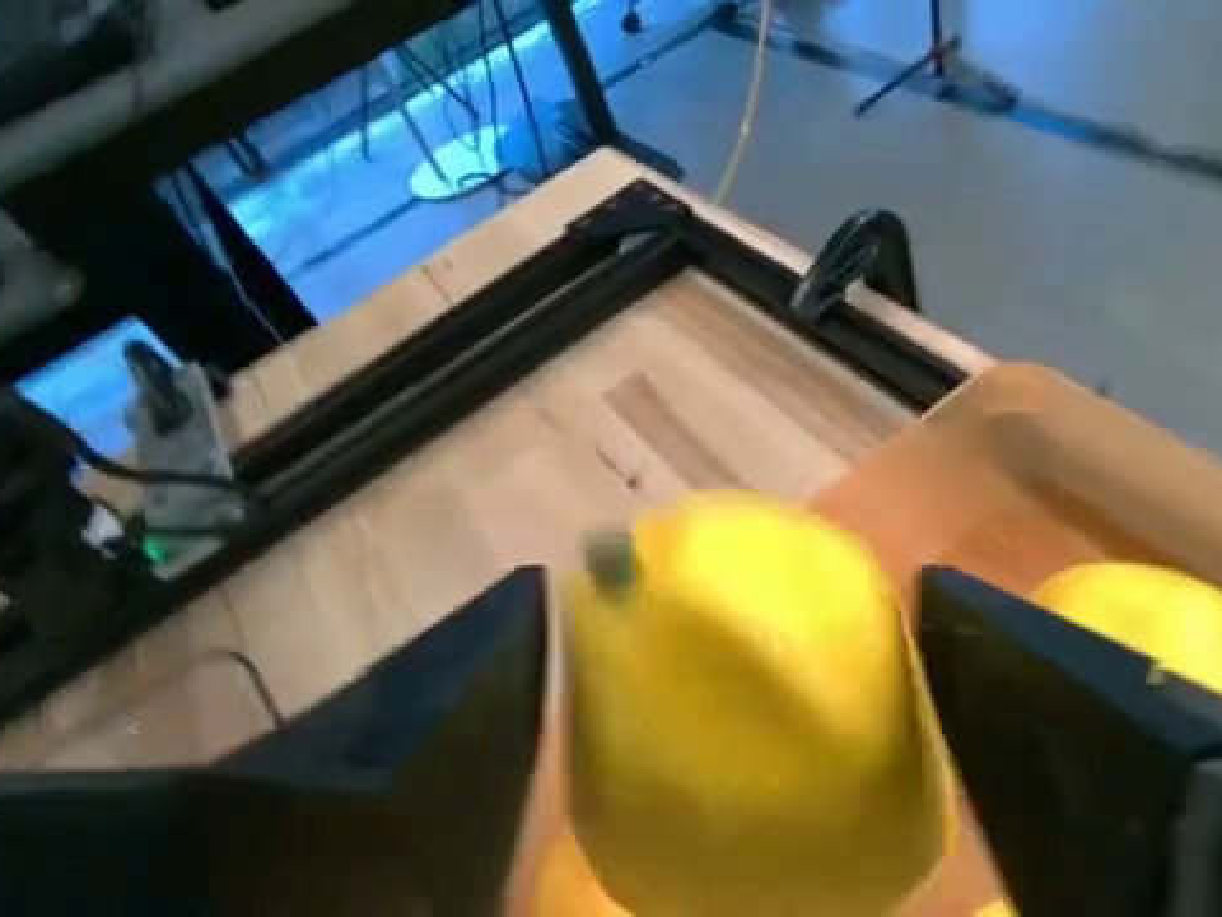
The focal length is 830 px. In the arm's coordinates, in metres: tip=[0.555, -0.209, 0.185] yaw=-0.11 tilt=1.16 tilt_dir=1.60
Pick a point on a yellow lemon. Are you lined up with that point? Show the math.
Yellow lemon: pixel (734, 668)
Going straight down, the gripper lands at: (754, 600)
Error right in the picture ≈ 0.000 m
Error up in the picture ≈ -0.017 m
Picture right, in the arm's axes = (cos(yaw), sin(yaw)) = (cos(-0.11), sin(-0.11)) = (0.994, -0.110)
Picture up, in the arm's axes = (-sin(yaw), cos(yaw)) = (0.110, 0.994)
Move = error right · picture right + error up · picture up = 0.000 · (0.994, -0.110) + (-0.017) · (0.110, 0.994) = (-0.002, -0.017) m
Goal = tip + move = (0.555, -0.209) + (-0.002, -0.017) = (0.553, -0.226) m
Length of the move = √((-0.002)² + (-0.017)²) = 0.017 m
Lined up (within 0.02 m)? 0.017 < 0.02, so yes
